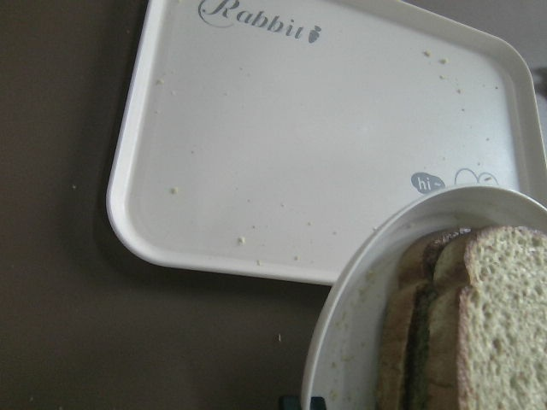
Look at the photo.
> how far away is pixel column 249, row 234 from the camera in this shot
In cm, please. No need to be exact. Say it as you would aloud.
twenty-three centimetres
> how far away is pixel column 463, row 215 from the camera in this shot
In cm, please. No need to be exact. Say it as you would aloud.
twenty-one centimetres
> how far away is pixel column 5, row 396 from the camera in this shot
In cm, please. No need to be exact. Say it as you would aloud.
seventeen centimetres
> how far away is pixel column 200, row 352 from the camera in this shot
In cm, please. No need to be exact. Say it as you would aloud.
twenty centimetres
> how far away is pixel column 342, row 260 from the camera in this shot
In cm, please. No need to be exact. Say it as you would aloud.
twenty-four centimetres
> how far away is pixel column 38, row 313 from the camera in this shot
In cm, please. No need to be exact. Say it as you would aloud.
nineteen centimetres
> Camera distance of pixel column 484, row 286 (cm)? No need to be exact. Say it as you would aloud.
sixteen centimetres
